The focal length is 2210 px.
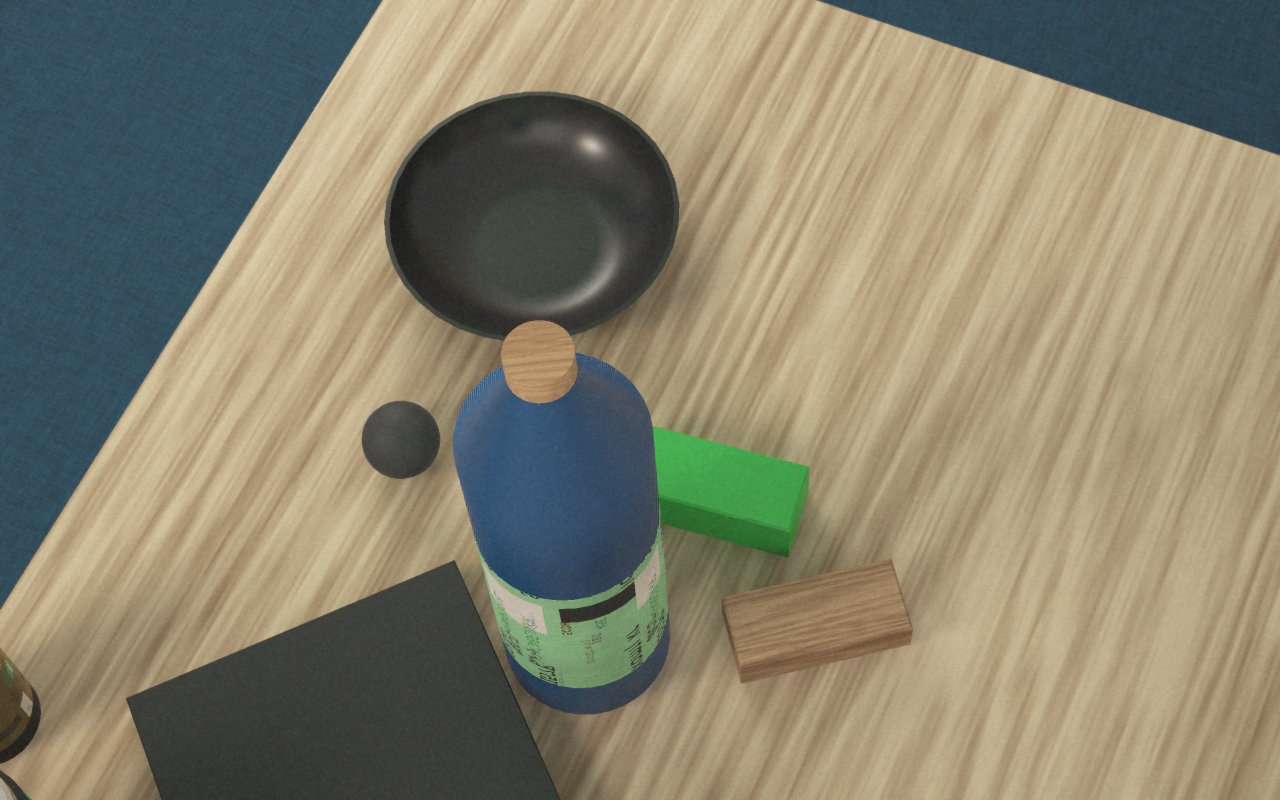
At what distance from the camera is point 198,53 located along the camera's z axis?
86.70 inches

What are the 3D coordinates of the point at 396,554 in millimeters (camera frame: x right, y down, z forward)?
(-132, 84, 1199)

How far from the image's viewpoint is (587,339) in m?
1.256

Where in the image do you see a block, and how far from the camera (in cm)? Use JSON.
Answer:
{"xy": [729, 492], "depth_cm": 116.8}

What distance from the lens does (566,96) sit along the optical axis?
1.290 meters

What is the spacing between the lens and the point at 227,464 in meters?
1.229

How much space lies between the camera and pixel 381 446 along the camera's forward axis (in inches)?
46.75

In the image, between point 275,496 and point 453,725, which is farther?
point 275,496

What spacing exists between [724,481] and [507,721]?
17.0cm

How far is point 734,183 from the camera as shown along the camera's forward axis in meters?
1.300

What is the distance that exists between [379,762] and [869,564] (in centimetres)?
27.3

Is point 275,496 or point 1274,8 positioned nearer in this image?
point 275,496

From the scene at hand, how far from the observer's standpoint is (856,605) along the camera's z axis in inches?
45.16

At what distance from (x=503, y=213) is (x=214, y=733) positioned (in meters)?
0.350

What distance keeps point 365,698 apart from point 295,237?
11.83 inches

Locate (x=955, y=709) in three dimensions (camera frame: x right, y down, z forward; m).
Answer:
(0.163, 0.160, 1.144)

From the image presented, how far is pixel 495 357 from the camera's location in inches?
49.32

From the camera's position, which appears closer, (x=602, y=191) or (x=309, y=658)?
(x=309, y=658)
